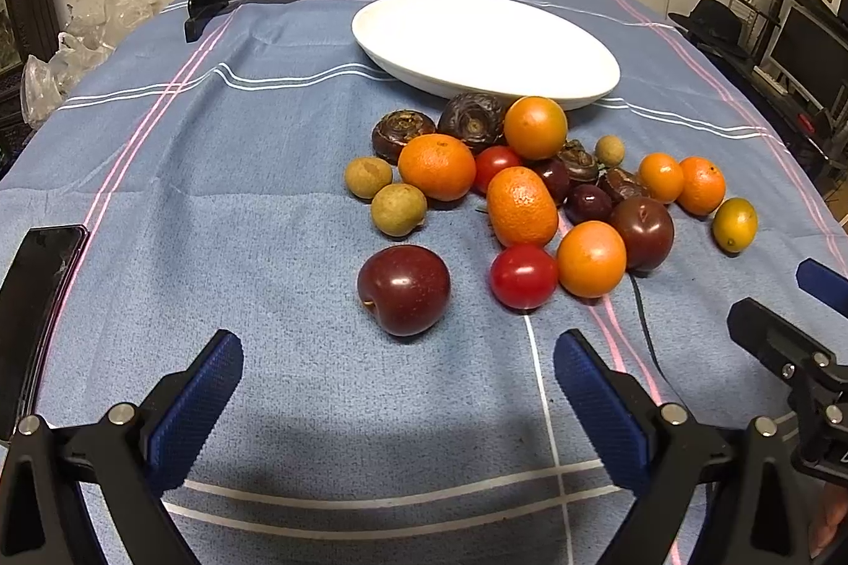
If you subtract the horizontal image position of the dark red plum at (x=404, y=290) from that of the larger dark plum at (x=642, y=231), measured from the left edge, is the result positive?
yes
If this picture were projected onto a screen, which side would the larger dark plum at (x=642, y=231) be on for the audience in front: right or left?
right
